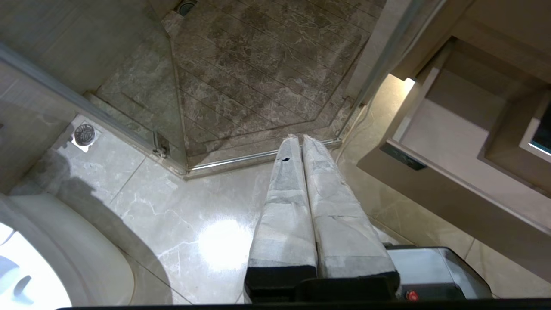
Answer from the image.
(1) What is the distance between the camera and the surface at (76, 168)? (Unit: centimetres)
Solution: Close to 95.9 centimetres.
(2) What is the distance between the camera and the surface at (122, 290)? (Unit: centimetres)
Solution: Close to 78.8 centimetres.
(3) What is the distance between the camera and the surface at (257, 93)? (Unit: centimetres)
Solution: Close to 102.4 centimetres.
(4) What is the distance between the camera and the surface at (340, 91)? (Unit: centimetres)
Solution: Close to 103.7 centimetres.
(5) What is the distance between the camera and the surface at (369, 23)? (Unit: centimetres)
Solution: Close to 111.1 centimetres.
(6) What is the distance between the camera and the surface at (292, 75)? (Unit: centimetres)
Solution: Close to 104.4 centimetres.
